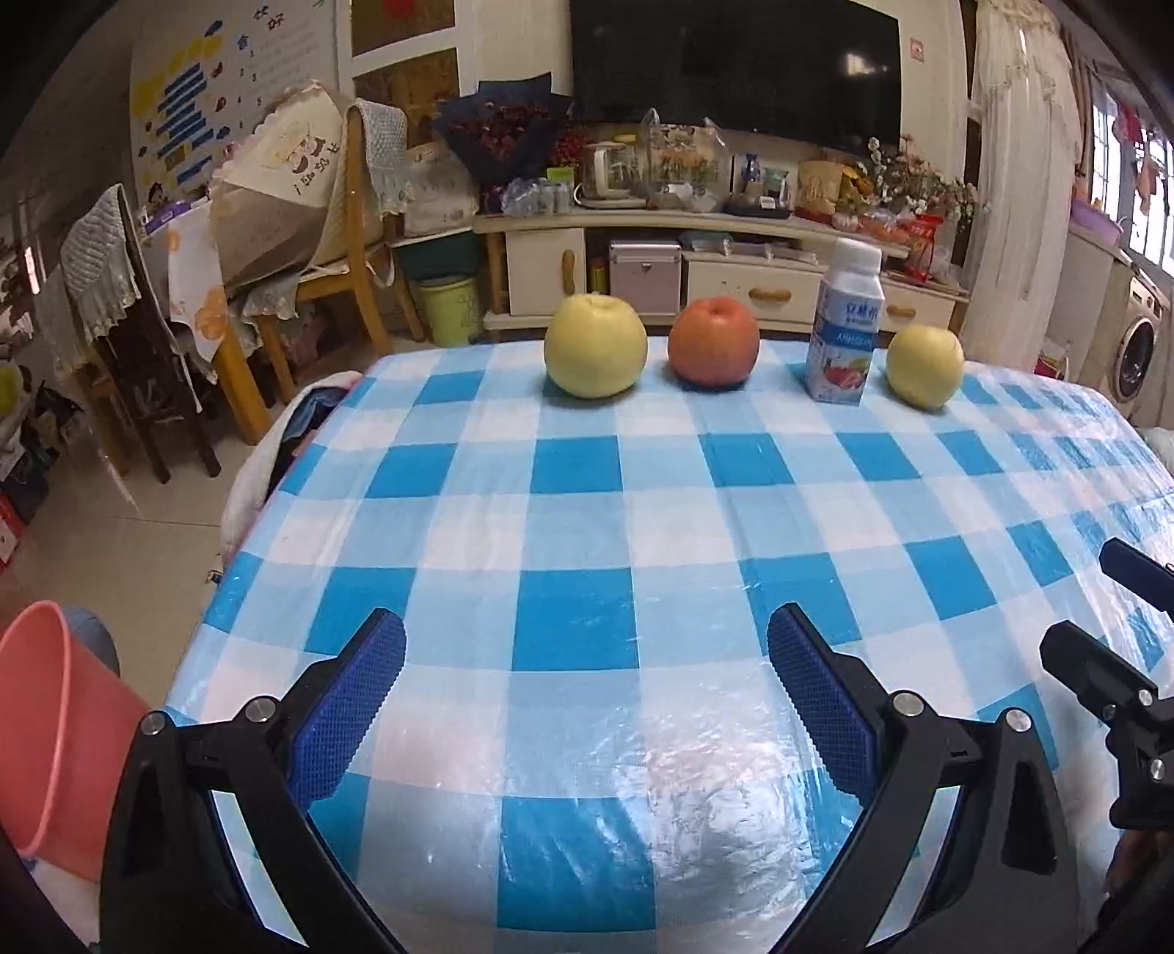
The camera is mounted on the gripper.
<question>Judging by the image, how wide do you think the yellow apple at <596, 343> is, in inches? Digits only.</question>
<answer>3.0</answer>
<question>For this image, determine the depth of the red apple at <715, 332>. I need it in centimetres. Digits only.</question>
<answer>32.1</answer>
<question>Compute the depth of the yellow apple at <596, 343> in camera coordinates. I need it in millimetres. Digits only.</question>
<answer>306</answer>
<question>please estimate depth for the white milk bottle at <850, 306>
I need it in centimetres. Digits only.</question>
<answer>28.3</answer>
